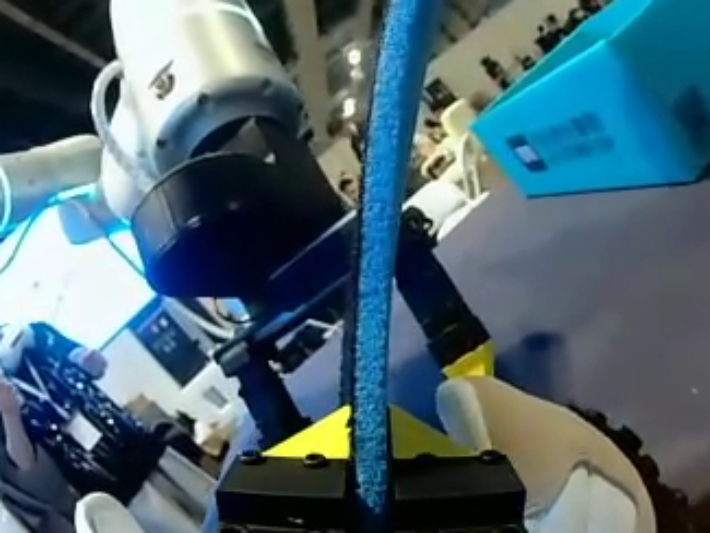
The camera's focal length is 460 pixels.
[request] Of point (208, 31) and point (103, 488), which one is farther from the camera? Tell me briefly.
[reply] point (103, 488)
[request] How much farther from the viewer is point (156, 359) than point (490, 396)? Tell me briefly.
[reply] Estimated 168.5 inches.
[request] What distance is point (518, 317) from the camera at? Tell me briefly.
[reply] Point (518, 317) sits about 15.5 inches away.
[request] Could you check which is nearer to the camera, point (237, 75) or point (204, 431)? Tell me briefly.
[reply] Point (237, 75) is the nearer one.
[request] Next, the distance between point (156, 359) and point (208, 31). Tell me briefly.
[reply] Estimated: 187.1 inches.
